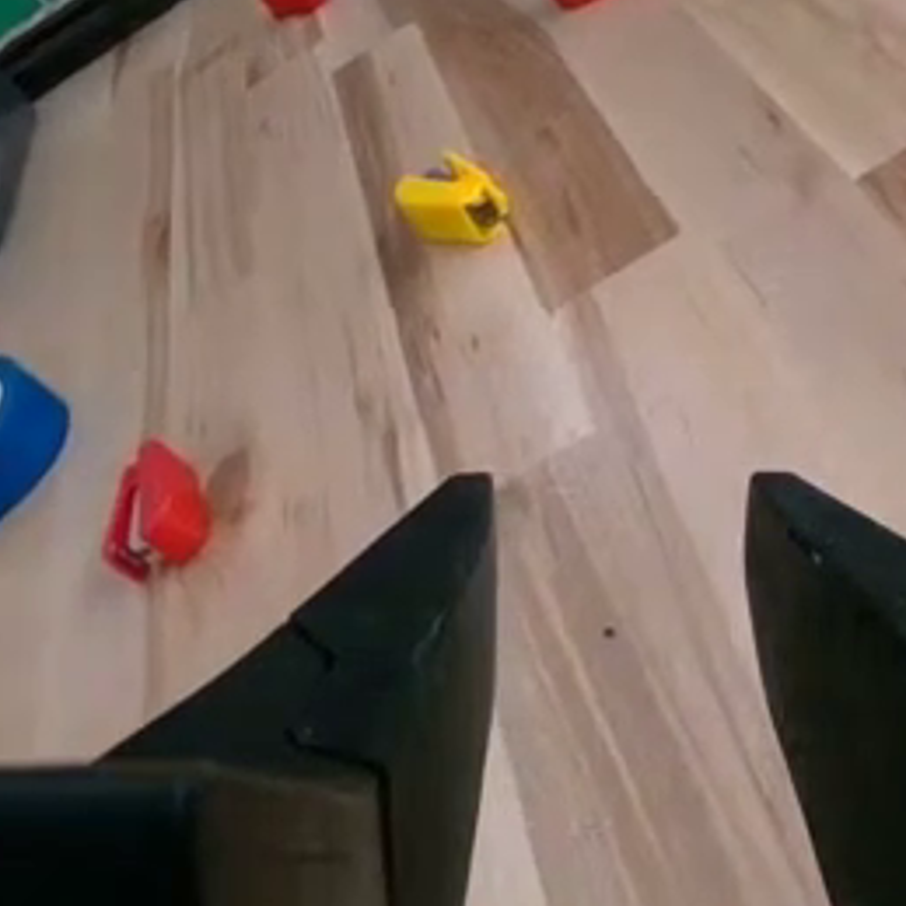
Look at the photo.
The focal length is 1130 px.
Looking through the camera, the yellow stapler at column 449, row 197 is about 0.352 m away.
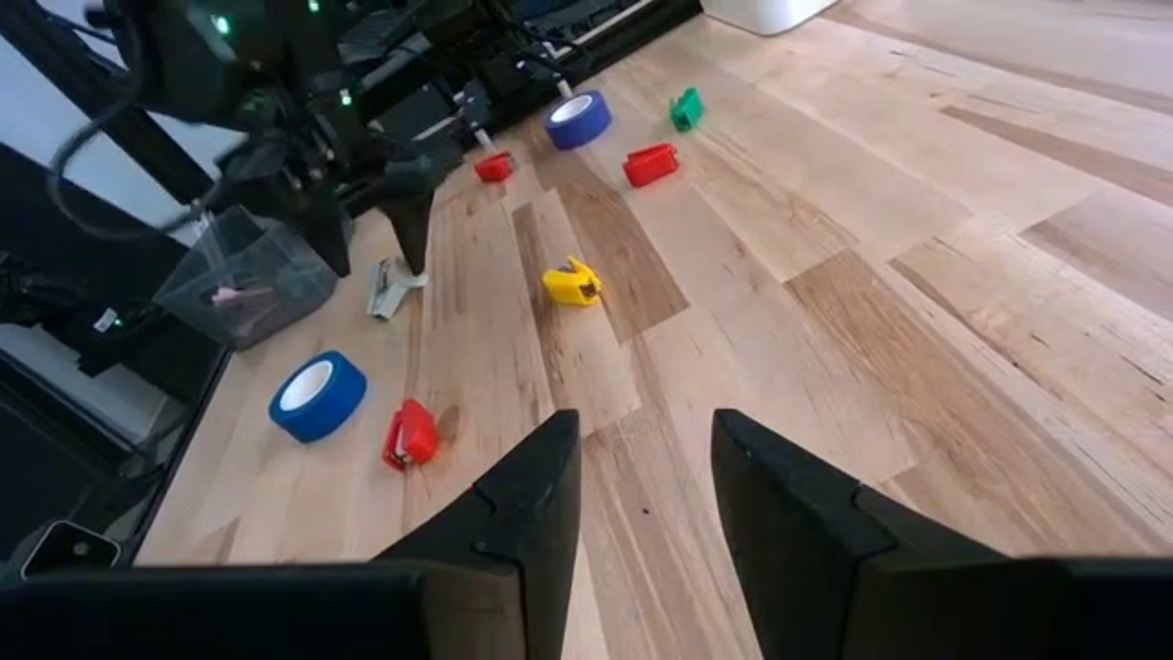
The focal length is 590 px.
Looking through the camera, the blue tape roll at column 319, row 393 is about 0.386 m away.
